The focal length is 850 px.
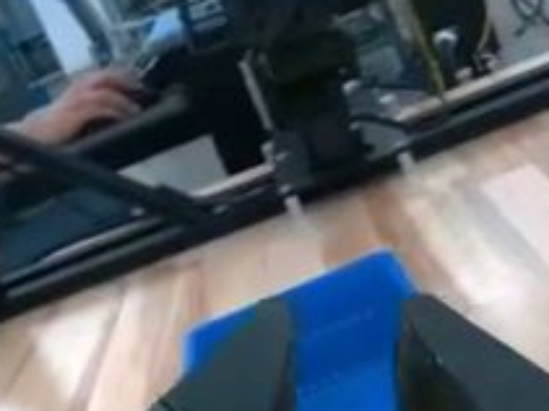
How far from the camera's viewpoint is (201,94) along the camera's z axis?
1.214 meters

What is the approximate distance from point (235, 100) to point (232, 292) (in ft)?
2.010

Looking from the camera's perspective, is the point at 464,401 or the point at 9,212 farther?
the point at 9,212

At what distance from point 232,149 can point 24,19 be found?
3835mm

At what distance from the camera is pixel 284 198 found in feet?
2.548

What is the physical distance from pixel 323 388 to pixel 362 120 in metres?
0.385

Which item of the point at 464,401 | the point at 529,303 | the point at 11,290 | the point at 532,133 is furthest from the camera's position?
the point at 11,290

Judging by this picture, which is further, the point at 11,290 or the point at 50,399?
the point at 11,290

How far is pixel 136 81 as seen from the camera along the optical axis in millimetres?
1275

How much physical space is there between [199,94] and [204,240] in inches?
18.04

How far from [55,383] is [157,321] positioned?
91mm

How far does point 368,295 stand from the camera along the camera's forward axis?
437mm

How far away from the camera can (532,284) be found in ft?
1.632

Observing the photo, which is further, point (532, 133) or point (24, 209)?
point (24, 209)

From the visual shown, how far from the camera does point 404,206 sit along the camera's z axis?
685 mm

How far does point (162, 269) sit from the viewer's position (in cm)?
77.8

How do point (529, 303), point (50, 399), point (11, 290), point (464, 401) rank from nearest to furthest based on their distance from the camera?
point (464, 401) < point (529, 303) < point (50, 399) < point (11, 290)

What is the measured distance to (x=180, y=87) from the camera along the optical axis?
4.038 feet

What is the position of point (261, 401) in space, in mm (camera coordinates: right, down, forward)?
(-1, 17, 74)

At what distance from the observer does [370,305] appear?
439 millimetres

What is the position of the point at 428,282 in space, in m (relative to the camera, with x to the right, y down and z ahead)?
(0.100, 0.050, 0.552)

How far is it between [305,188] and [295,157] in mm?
50

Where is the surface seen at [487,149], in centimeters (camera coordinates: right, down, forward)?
(18.4, -4.9, 72.9)
